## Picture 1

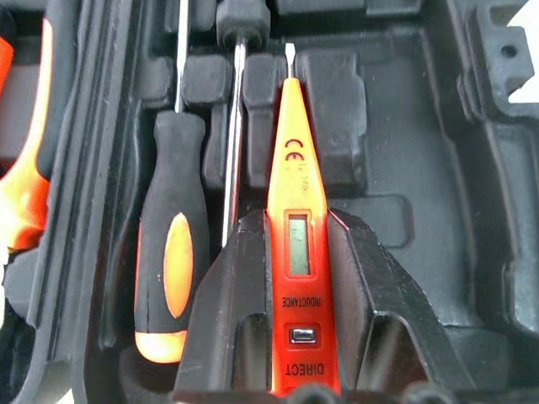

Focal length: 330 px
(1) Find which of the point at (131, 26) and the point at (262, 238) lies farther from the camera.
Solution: the point at (131, 26)
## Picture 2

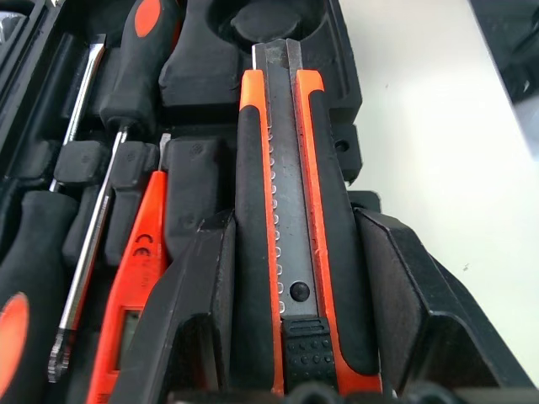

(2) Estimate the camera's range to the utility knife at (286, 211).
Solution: roughly 91mm
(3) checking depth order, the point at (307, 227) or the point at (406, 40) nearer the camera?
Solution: the point at (307, 227)
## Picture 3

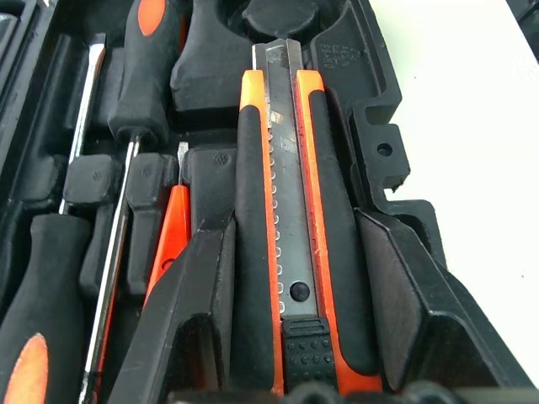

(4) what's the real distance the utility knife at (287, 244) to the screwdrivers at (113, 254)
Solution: roughly 58mm
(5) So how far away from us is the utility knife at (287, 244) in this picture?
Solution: roughly 88mm
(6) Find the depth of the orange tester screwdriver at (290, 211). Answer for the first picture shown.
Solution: roughly 92mm
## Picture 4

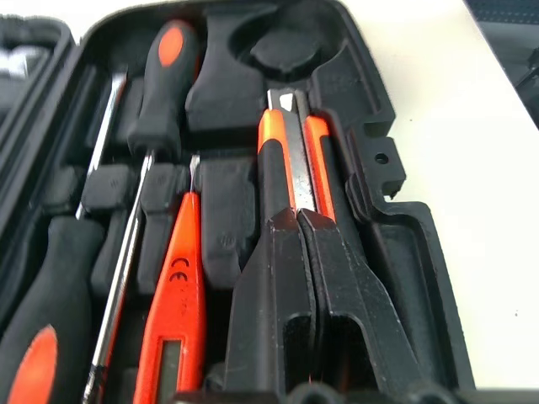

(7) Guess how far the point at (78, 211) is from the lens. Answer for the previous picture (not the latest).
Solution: roughly 115mm
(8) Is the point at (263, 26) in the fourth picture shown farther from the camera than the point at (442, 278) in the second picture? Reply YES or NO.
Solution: YES
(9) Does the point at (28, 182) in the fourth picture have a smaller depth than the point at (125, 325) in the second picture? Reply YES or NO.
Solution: NO
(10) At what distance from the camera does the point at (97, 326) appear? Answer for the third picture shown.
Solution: roughly 99mm
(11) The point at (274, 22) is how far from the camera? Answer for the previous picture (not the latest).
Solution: roughly 146mm
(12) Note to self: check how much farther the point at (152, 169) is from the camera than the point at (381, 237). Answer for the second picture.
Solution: roughly 51mm
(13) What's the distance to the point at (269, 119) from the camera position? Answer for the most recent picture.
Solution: roughly 136mm
